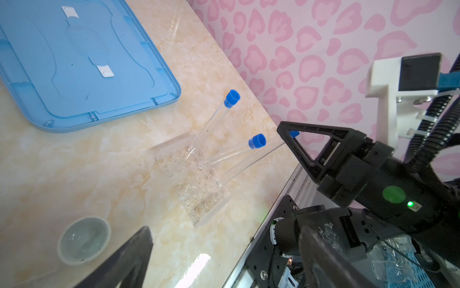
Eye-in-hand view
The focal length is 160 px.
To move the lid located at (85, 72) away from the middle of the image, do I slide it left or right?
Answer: Left.
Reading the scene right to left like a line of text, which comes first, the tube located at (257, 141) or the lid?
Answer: The tube.
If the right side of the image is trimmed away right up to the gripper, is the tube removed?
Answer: Yes.
